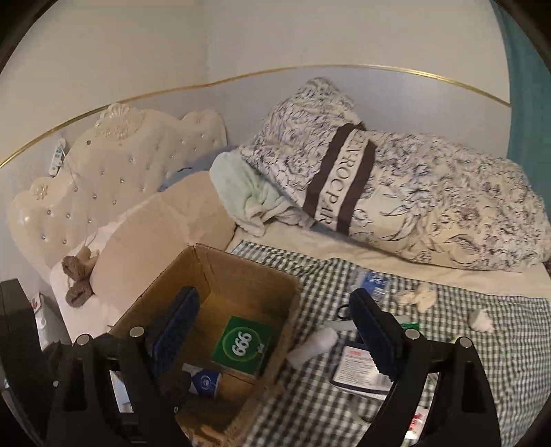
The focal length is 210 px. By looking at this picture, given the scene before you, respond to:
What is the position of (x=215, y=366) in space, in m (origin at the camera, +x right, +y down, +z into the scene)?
(-0.110, 0.248, 0.319)

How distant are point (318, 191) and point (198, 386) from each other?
0.495 m

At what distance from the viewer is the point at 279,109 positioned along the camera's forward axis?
0.808 m

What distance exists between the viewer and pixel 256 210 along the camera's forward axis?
0.623 m

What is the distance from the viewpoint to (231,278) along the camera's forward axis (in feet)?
1.298

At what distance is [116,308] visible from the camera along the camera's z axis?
39.8 cm

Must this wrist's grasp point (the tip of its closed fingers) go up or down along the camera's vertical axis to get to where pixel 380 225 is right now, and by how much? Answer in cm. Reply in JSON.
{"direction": "up", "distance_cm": 5.0}

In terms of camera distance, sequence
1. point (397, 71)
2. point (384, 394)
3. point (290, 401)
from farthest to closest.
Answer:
1. point (397, 71)
2. point (290, 401)
3. point (384, 394)

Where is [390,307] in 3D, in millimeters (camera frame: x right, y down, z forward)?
(250, 169, 394)

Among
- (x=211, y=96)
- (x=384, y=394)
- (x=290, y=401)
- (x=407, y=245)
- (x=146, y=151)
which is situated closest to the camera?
(x=384, y=394)

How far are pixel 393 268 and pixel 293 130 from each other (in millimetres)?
561

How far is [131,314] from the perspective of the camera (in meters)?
0.256

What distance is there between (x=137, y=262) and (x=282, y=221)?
0.457m

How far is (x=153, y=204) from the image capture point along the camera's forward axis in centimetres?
59.5

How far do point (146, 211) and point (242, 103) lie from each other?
3.721ft

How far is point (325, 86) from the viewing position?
76.2 centimetres

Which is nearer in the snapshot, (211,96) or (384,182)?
(384,182)

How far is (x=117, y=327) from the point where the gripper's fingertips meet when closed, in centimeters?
27.9

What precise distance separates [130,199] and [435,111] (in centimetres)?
171.3

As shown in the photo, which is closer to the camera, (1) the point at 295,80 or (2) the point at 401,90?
(2) the point at 401,90

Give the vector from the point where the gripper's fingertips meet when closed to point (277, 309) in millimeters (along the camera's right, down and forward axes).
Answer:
(3, 113, 255)

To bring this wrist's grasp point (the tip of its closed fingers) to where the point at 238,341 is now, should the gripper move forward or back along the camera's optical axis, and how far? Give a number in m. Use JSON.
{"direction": "forward", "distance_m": 0.164}

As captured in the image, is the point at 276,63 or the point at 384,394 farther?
the point at 276,63

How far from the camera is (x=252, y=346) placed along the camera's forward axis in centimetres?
28.6

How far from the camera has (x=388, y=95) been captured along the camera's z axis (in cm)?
84.9

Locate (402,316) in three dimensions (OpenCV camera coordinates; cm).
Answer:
(26.5, 17.9, 36.0)

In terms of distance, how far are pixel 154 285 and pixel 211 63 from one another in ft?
5.468
